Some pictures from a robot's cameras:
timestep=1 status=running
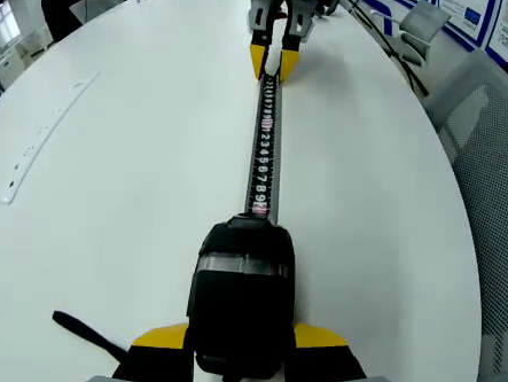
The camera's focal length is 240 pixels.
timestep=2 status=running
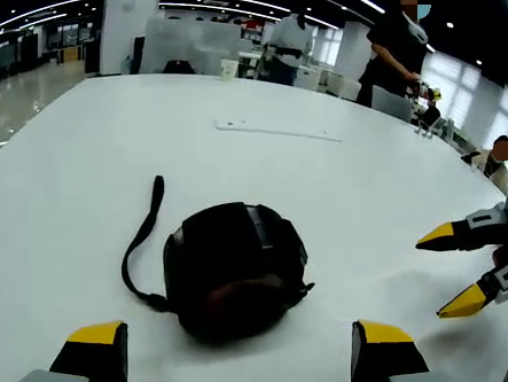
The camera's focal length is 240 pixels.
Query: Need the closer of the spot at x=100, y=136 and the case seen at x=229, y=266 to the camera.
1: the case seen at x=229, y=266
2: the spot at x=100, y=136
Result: 1: the case seen at x=229, y=266
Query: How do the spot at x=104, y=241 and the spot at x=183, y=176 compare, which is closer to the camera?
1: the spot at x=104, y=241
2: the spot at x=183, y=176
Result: 1: the spot at x=104, y=241
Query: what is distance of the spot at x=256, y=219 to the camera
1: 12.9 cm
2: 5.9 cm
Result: 1: 12.9 cm
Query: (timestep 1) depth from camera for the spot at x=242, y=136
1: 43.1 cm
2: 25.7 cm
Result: 2: 25.7 cm
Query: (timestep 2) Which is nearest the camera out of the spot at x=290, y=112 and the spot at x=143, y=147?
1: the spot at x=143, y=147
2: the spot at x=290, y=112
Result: 1: the spot at x=143, y=147
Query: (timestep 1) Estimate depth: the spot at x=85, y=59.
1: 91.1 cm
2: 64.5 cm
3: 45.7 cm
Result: 3: 45.7 cm
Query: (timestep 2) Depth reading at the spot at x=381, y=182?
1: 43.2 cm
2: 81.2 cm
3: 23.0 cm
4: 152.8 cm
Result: 1: 43.2 cm
